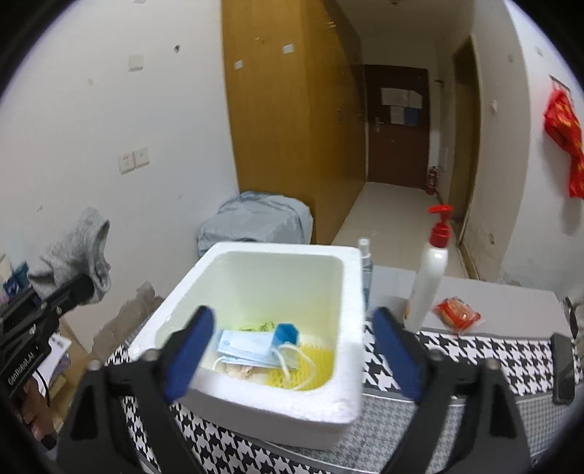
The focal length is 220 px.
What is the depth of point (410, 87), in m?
2.395
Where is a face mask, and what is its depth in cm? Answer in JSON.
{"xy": [248, 346], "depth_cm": 24.1}
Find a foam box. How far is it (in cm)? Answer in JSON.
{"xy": [350, 291], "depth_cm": 17.6}
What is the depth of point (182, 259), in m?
1.218
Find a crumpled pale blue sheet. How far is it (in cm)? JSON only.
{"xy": [255, 218], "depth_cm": 127.1}
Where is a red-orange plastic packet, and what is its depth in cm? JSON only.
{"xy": [458, 315], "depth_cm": 28.2}
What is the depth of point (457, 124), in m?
1.658
